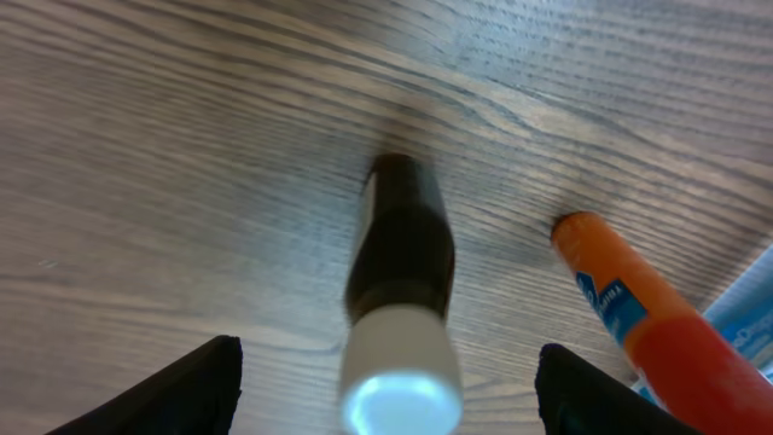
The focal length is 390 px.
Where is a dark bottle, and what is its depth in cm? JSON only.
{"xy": [401, 384], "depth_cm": 8.3}
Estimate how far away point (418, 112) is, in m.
0.167
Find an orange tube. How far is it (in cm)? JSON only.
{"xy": [709, 387], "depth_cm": 10.6}
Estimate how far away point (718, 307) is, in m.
0.213
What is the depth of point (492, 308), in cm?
21.6
